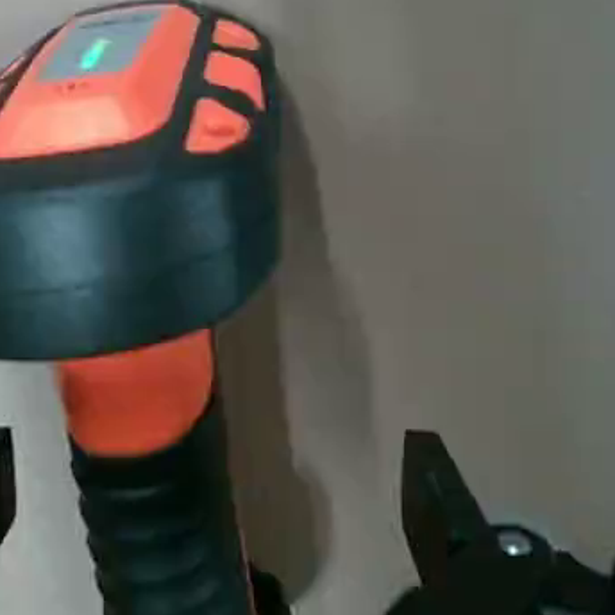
Query: left/right distance from the fingertips to the orange-and-black handheld barcode scanner
[m]
Result: Left 0.014 m
Query: Looking at the wrist camera feed, what's the up/down separation between the orange-and-black handheld barcode scanner and the gripper's pointing line? [m]
Result: Up 0.058 m
Query: Give the depth of the orange-and-black handheld barcode scanner relative to the camera. [m]
Result: 0.099 m
